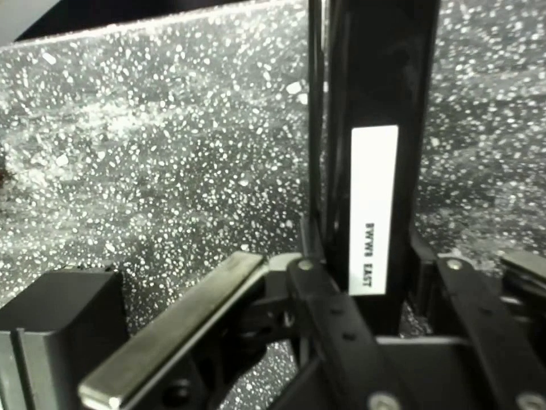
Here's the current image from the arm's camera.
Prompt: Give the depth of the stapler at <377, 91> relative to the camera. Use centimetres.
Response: It's about 11.0 cm away.

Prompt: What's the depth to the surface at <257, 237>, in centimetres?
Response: Approximately 22.1 cm.

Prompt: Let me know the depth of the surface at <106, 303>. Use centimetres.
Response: Maybe 21.6 cm.

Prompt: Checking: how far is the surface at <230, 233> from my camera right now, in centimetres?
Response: It's 22.2 cm away.

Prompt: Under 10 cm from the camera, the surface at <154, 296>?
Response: Nope

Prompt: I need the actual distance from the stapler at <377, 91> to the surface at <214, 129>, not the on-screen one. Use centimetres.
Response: Close to 11.0 cm.

